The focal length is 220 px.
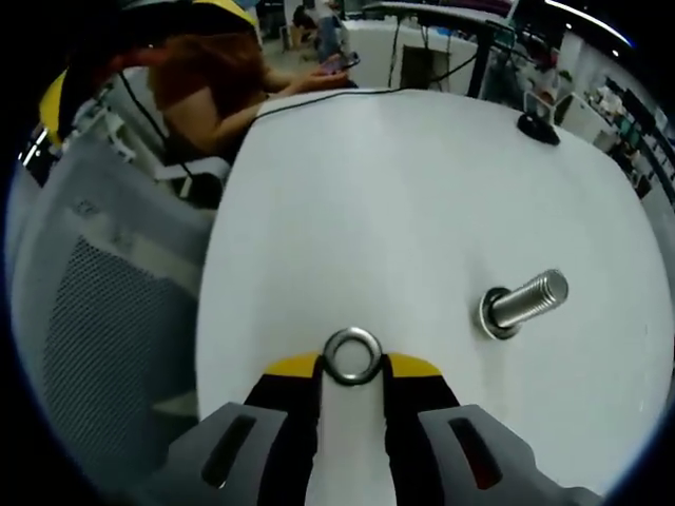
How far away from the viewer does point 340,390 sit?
0.117 meters

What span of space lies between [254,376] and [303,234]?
0.355 ft

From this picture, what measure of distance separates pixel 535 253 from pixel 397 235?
0.132m

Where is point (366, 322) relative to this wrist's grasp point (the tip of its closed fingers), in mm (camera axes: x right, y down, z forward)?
(9, -22, 10)

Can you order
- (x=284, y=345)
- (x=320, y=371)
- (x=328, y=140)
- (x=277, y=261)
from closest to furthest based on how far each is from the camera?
1. (x=320, y=371)
2. (x=284, y=345)
3. (x=277, y=261)
4. (x=328, y=140)

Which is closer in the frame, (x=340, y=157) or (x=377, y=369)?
(x=377, y=369)

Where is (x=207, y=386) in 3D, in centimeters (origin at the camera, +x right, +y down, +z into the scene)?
(-9.8, 9.1, 11.8)

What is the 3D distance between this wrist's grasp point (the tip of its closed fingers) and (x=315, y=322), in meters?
0.033

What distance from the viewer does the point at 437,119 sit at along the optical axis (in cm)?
23.8

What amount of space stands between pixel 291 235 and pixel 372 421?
141 millimetres

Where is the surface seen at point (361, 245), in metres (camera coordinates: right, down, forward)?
(0.012, -0.009, 0.160)

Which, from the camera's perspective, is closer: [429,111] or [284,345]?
[284,345]

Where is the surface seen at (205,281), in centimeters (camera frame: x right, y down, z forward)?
(-11.2, 1.9, 15.5)

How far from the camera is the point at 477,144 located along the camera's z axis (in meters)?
0.213

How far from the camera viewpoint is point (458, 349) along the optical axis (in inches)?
4.80

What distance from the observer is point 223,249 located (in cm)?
16.7

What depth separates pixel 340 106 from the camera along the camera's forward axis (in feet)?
0.847

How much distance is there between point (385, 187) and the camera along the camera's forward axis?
0.183m

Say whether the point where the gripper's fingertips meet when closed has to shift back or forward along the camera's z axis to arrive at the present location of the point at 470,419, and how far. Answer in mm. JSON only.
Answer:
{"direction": "back", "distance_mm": 79}

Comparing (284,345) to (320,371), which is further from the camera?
(284,345)

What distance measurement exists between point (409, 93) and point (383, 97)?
0.175ft

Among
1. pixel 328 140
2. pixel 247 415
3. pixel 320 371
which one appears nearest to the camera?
pixel 247 415

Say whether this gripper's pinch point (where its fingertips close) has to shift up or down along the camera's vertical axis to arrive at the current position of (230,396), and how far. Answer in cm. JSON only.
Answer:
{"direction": "down", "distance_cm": 3.2}

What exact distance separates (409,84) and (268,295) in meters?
2.102

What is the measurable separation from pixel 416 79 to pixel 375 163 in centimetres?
199.2

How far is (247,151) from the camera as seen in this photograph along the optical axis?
0.226 m

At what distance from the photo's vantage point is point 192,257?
18.1cm
